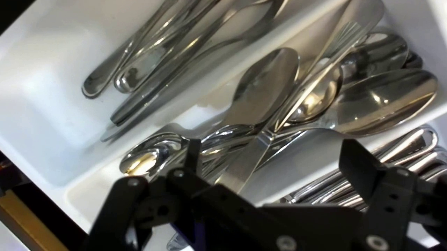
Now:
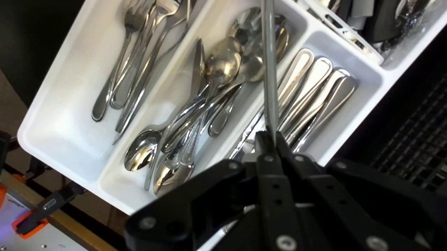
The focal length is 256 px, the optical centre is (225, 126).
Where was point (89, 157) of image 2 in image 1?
[63, 140]
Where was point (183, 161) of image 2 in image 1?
hidden
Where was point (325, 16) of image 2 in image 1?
out of view
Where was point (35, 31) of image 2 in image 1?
out of view
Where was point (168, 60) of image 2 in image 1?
[223, 52]
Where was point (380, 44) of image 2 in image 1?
out of view
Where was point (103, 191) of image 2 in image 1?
[69, 204]
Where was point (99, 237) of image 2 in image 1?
[48, 230]
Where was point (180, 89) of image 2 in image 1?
[222, 98]
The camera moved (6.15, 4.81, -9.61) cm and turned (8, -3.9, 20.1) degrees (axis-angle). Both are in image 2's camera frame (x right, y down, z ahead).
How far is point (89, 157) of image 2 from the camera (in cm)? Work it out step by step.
Same point in image 1: (63, 140)
Lens distortion: small
With the camera's turn undone = (63, 140) rotated by (-8, 3.9, -20.1) degrees = (102, 226)
Disparity in y = 226 - 157 = 69 px
Pixels from centre = 226 - 126 = 100 px
Depth = (focal length * move down - pixels from centre * move ahead) / disparity = (256 * 4.81 - 100 * (-9.61)) / 69 = (1231.36 - (-961)) / 69 = 2192.36 / 69 = 31.8 cm
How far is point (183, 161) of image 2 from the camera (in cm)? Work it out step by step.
Same point in image 1: hidden, so can't triangulate
Depth ~ 30.9 cm
